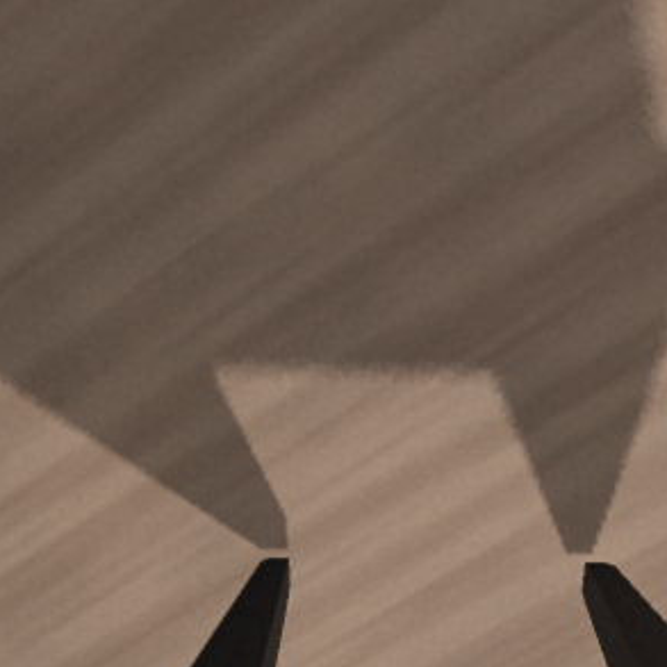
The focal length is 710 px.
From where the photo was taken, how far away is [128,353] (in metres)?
0.121

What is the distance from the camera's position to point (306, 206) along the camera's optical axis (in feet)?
0.362

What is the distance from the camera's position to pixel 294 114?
106mm

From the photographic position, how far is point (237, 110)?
0.107 m

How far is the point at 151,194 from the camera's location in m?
0.112

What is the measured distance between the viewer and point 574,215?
10.7 cm

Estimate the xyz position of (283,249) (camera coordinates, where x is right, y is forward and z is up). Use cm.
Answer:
(-0.8, 11.3, 1.4)

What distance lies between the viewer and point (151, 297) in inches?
4.61

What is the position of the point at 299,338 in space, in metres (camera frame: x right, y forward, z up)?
(-0.005, 0.117, -0.001)

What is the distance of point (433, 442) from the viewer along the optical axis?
0.121 meters

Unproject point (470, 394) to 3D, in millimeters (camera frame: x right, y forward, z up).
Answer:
(23, 118, -10)

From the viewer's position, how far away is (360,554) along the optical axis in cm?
13.0
